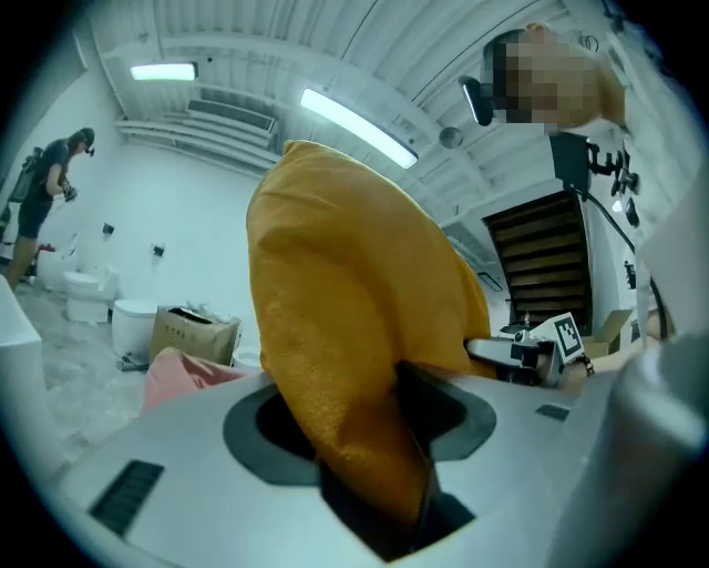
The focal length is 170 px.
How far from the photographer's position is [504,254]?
2.01 m

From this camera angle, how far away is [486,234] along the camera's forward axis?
2095 mm

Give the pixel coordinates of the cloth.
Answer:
(355,422)

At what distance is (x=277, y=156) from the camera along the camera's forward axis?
5.209ft

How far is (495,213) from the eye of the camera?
1730mm

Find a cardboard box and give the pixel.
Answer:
(194, 331)

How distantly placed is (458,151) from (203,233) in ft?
9.72

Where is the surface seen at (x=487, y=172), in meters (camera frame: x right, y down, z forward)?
(1.514, -1.269, 1.436)

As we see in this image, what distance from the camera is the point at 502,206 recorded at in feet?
5.00

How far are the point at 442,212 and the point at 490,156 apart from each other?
1079 millimetres

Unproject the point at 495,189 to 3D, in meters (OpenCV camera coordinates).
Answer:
(1.670, -1.121, 1.521)

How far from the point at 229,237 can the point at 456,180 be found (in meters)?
2.89

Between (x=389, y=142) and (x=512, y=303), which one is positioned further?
(x=512, y=303)

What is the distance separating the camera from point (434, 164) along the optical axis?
5.274 ft

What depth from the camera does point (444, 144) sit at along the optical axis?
1056mm

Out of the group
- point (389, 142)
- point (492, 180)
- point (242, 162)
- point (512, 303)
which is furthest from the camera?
point (512, 303)

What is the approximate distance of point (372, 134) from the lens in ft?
3.85

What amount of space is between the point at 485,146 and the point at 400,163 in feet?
3.14

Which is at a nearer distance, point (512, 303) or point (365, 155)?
point (365, 155)
